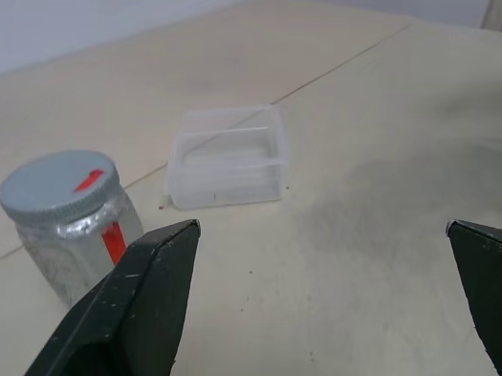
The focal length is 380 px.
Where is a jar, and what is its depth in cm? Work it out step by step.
Pixel: (70, 223)
Opposite edges: (25, 248), (123, 191)
Span in pixels = √((123 - 25)² + (248 - 191)²) = 113 px
Actual span ≈ 5.4 cm
Distance from the camera = focal length · actual span / span in pixels = 380 · 5.4 / 113 = 18.2 cm
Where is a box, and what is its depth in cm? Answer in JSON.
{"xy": [226, 157], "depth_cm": 35.0}
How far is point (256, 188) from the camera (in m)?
0.32
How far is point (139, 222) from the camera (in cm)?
21.5
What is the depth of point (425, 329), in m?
0.22
